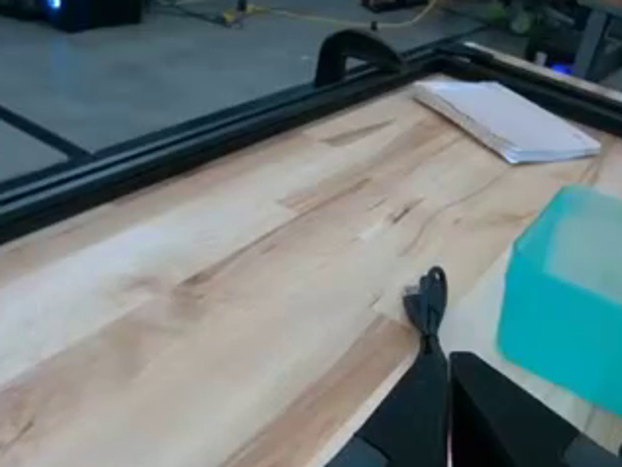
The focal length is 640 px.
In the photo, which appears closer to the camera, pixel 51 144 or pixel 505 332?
pixel 505 332

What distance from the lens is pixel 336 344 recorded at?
339 millimetres

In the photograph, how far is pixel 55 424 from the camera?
0.277m

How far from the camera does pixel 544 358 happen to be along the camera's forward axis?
1.083ft

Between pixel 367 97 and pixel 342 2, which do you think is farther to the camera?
pixel 342 2

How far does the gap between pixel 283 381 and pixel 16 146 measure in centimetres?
216.4

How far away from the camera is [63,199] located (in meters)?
0.411

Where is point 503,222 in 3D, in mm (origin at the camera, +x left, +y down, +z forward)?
(-150, -8, 483)

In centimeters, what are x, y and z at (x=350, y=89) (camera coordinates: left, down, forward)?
(-4.1, -14.5, 65.4)

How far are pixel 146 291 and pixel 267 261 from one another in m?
0.076

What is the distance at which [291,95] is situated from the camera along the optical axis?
611mm

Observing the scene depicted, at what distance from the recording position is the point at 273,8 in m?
4.102

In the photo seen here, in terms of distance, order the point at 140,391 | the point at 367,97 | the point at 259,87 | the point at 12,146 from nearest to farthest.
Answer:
the point at 140,391, the point at 367,97, the point at 12,146, the point at 259,87

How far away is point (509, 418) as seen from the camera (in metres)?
0.075

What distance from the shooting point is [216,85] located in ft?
9.530

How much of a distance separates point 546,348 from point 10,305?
27.8 centimetres

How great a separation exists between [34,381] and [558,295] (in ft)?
0.823

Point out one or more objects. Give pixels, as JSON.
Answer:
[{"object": "cables", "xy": [430, 297]}]
